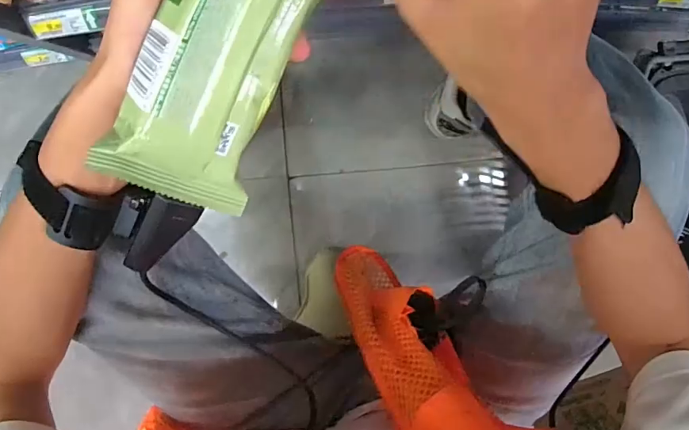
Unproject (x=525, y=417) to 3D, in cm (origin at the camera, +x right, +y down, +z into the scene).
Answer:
(17.7, 20.8, 43.2)

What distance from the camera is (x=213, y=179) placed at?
204 mm

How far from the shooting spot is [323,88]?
75.6 cm

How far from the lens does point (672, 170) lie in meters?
0.297

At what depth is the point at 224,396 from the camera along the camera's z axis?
15.35 inches

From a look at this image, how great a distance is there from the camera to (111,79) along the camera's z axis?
18.6 centimetres

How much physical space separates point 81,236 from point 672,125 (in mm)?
393

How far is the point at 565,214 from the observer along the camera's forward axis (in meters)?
0.244

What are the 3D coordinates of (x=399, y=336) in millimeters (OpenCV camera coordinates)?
(48, 109, 426)

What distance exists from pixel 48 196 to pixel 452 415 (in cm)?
28.6

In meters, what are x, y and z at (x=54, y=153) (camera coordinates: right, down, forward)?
(-0.144, -0.025, 0.211)

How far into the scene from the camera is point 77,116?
0.198 meters

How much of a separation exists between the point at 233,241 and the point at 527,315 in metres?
0.534

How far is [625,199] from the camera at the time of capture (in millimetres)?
225

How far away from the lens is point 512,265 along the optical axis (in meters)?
0.391
